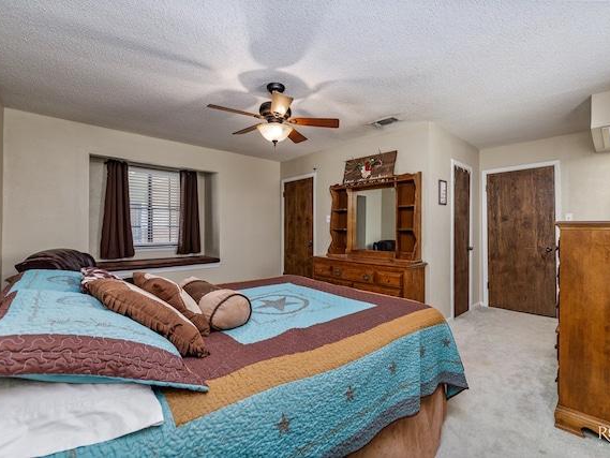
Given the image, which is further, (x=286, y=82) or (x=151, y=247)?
(x=151, y=247)

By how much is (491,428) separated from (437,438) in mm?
410

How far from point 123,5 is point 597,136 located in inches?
163

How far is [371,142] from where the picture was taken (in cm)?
410

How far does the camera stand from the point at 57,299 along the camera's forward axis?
1015mm

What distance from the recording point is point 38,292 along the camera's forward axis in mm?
1070

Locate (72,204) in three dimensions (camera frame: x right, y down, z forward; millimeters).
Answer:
(-2703, -288, 3554)

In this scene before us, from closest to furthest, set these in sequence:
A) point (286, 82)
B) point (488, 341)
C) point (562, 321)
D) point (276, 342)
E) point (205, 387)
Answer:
point (205, 387) → point (276, 342) → point (562, 321) → point (286, 82) → point (488, 341)

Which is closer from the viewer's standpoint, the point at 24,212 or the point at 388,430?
the point at 388,430

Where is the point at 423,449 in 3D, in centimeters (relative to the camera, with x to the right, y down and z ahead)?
(63, 116, 155)

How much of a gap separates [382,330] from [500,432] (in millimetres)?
1146

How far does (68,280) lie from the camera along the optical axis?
156 cm

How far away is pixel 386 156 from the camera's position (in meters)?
3.90

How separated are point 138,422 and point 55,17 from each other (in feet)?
7.64

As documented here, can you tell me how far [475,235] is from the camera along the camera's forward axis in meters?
4.52

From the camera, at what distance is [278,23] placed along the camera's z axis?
1827 mm

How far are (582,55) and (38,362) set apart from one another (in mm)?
3316

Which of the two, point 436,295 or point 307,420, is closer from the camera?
point 307,420

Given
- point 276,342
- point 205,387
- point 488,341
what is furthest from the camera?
point 488,341

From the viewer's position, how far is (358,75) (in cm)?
242

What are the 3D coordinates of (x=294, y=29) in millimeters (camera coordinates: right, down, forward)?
(-65, -1254, 1879)

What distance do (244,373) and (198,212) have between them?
4263mm

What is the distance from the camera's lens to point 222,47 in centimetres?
208
